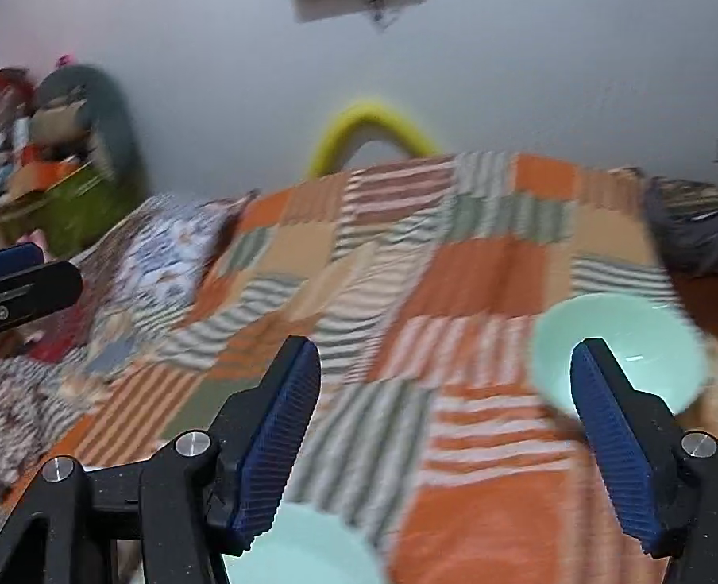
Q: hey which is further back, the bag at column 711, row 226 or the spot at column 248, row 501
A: The bag at column 711, row 226.
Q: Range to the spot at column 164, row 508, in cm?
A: 7.2 centimeters.
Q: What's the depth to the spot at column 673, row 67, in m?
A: 1.243 meters.
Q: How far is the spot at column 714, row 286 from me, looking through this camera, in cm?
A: 120.3 centimeters.
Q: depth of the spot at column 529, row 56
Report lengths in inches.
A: 52.2 inches.
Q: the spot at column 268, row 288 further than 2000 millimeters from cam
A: No.
